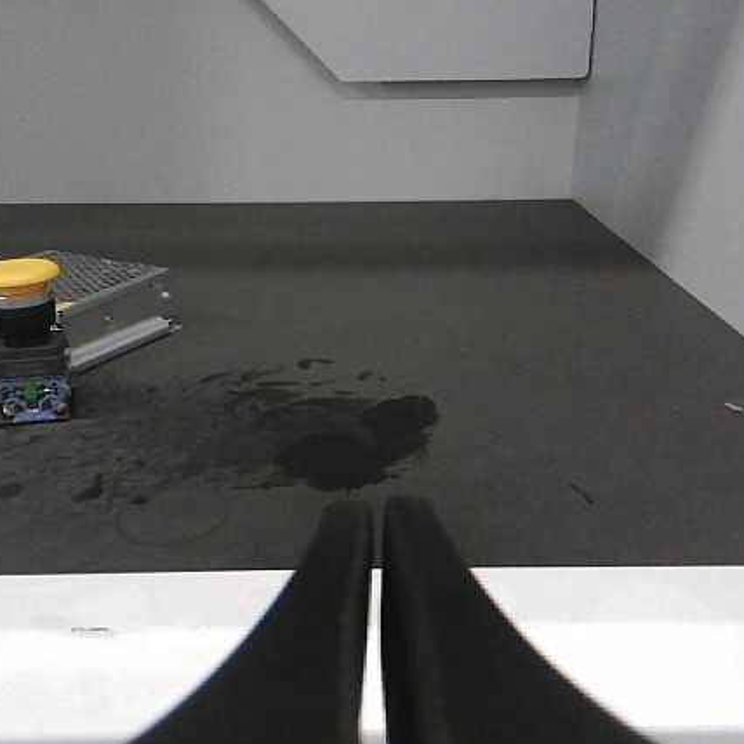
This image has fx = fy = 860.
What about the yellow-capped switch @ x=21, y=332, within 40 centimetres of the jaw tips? Yes
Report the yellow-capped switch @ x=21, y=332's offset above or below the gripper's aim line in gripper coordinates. Down: 7.1 centimetres
